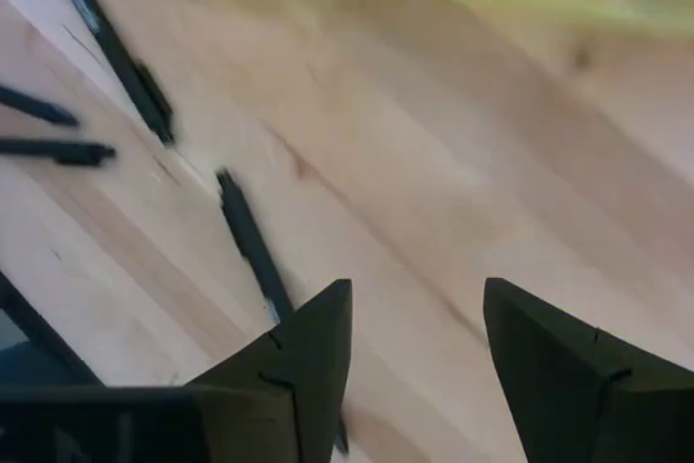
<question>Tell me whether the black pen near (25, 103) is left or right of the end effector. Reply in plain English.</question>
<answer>The black pen near (25, 103) lies to the gripper's left.</answer>
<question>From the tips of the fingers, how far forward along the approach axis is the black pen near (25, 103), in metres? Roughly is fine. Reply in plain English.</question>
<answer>Only counting the approach direction, the black pen near (25, 103) is forward of the fingertip plane by 0.14 metres.</answer>
